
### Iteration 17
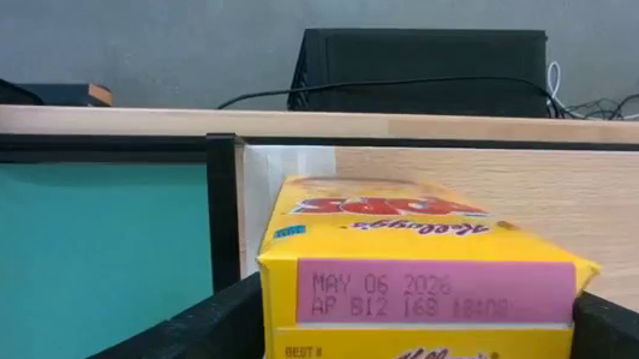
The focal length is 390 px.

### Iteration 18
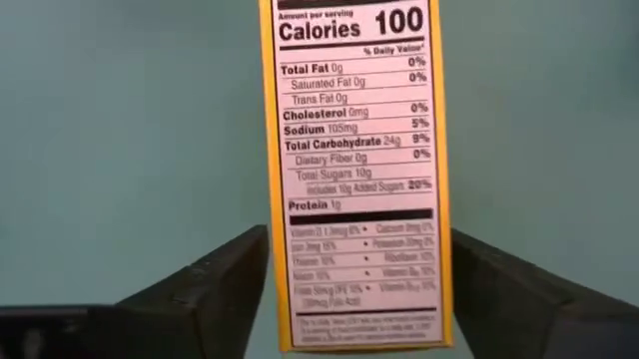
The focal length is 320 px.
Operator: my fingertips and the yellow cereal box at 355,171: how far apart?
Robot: about 0.03 m

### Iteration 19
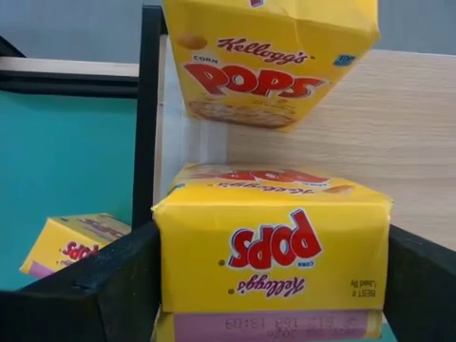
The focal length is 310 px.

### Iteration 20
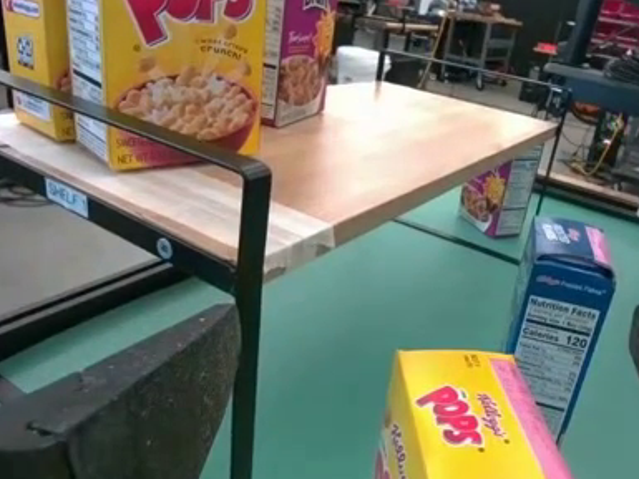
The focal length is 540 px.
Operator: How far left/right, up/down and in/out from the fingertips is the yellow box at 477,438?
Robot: right by 0.01 m; down by 0.05 m; forward by 0.02 m

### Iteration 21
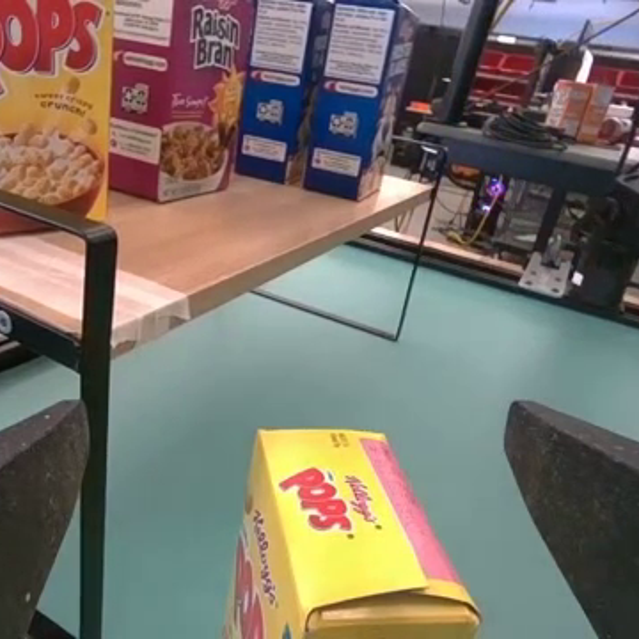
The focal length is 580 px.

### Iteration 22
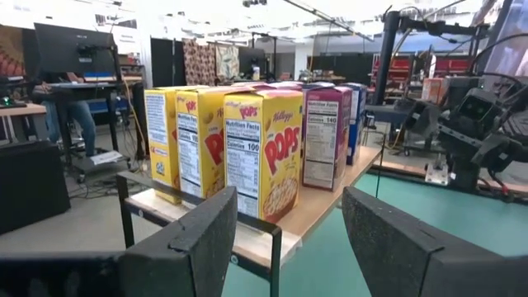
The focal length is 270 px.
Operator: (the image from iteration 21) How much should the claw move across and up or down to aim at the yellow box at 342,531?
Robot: right by 0.01 m; down by 0.04 m
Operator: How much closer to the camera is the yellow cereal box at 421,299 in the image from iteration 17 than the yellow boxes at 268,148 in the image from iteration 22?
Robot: 0.15 m
